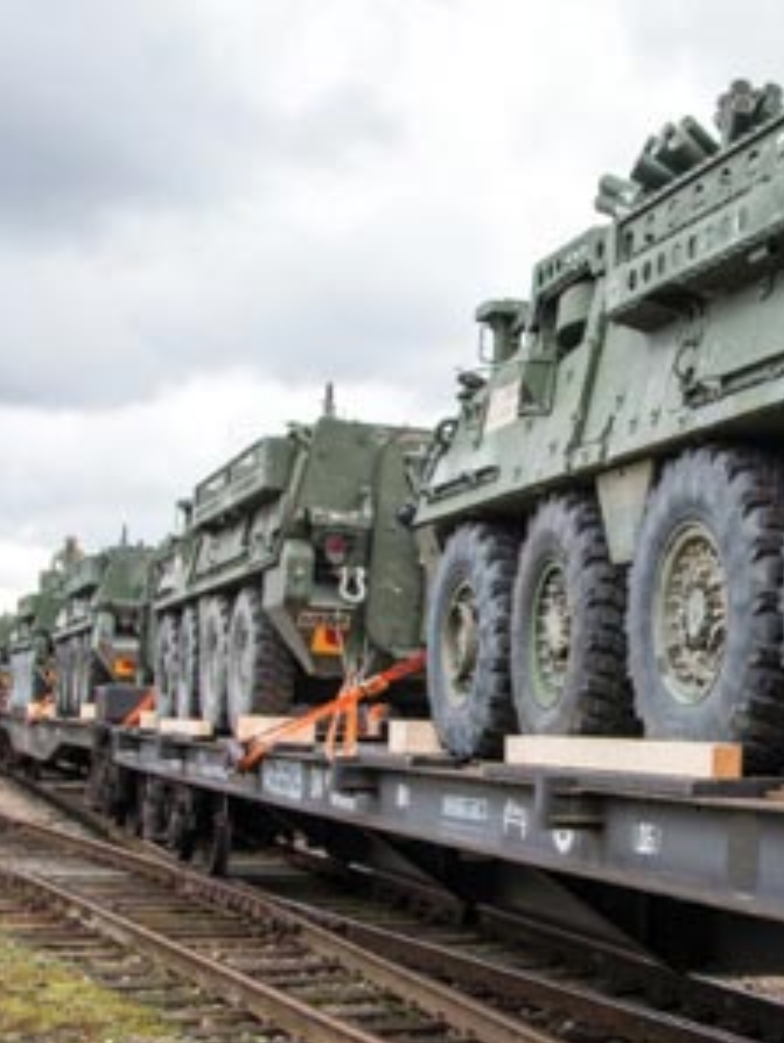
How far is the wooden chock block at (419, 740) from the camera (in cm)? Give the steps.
Endpoints: (386, 744), (441, 746)
Physical size ~ 30.8 cm
Apparent size = sqrt((441 - 386)**2 + (746 - 744)**2) = 55 px
Focal length ~ 1790 px
Distance from the camera = focal length * physical size / apparent size = 1790 * 30.8 / 55 = 1002.4 cm
